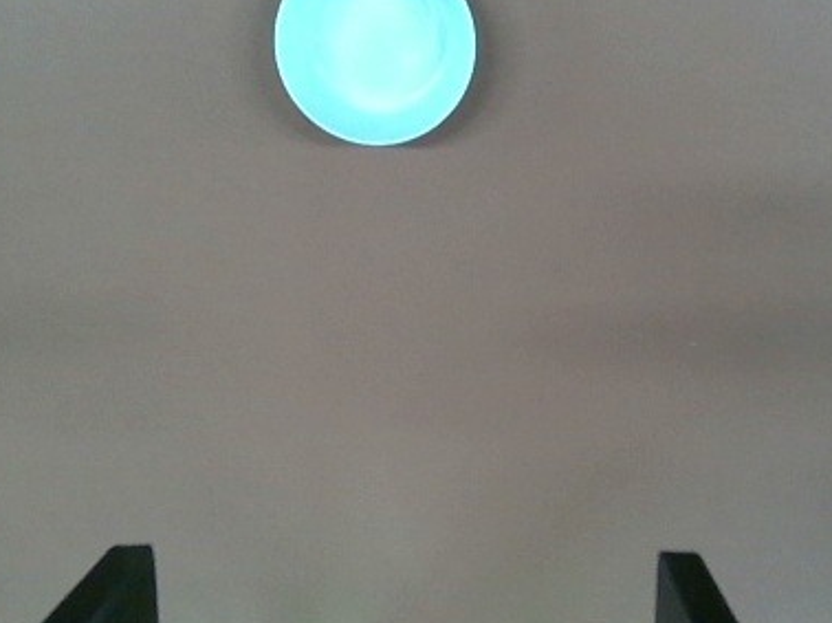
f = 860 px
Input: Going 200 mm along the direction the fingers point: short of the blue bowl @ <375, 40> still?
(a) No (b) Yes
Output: (b) Yes
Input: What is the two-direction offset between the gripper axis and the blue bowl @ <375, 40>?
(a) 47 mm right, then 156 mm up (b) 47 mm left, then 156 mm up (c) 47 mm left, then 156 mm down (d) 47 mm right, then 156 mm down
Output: (b) 47 mm left, then 156 mm up
